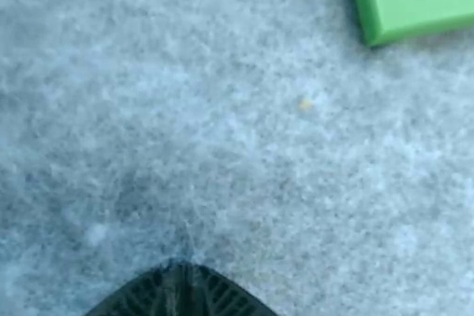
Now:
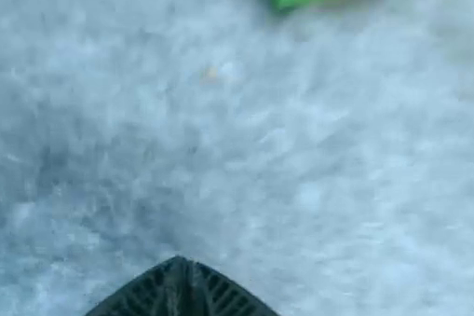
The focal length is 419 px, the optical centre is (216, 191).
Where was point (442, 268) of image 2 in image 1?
out of view
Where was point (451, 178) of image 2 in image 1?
out of view
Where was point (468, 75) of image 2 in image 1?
out of view
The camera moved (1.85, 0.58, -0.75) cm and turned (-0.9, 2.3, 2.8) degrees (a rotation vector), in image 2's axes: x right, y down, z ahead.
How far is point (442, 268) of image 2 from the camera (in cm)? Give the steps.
In image 1: out of view, so can't triangulate
Estimated depth ≈ 13.6 cm
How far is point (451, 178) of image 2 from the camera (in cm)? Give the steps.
In image 1: out of view, so can't triangulate
Estimated depth ≈ 13.3 cm
